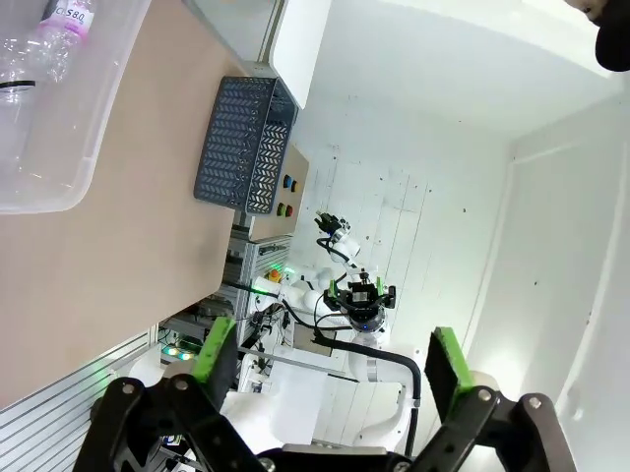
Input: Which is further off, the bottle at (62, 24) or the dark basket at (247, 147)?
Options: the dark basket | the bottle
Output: the dark basket
